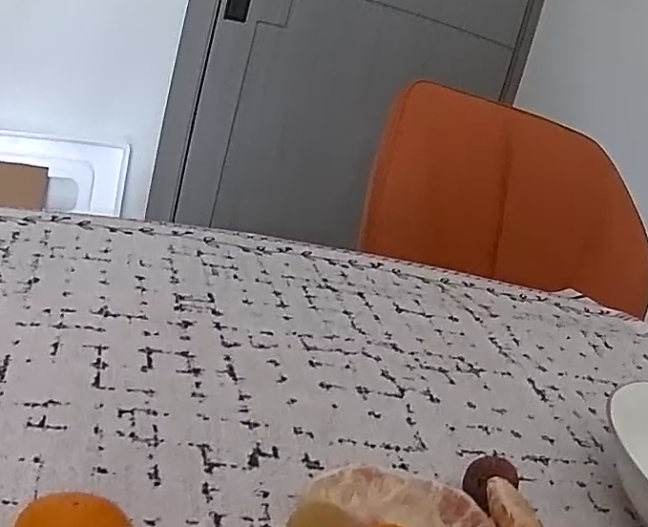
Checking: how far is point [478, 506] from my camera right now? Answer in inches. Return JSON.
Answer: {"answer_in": 10.4}
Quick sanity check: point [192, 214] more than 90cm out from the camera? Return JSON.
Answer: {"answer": true}
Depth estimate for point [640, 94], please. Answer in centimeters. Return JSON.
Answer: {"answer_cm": 141.0}
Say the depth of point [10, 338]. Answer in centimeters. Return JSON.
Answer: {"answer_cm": 32.7}
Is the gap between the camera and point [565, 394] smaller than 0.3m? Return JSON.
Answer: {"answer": false}
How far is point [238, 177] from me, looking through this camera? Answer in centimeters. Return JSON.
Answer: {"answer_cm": 177.0}
